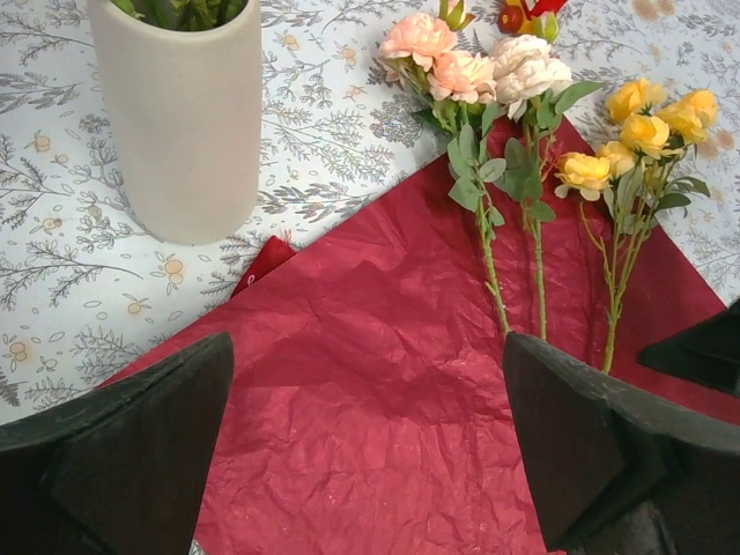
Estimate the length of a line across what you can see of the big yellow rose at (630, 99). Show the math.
Actual size ~ 6.0 cm
Opposite edges: (609, 110), (659, 85)
Size in the image = sqrt((659 - 609)**2 + (110 - 85)**2) = 56 px
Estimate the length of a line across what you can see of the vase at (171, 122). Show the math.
Actual size ~ 8.1 cm
Opposite edges: (110, 122), (260, 122)
Size in the image = 260 - 110 = 150 px
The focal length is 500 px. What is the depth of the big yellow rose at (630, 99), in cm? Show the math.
Depth = focal length * actual size / size in the image = 500 * 6.0 / 56 = 53.6 cm
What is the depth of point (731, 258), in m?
0.567
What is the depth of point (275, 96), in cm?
45.5
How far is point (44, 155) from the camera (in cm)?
38.2
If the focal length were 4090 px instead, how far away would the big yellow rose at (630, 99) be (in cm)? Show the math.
Depth = focal length * actual size / size in the image = 4090 * 6.0 / 56 = 438.2 cm
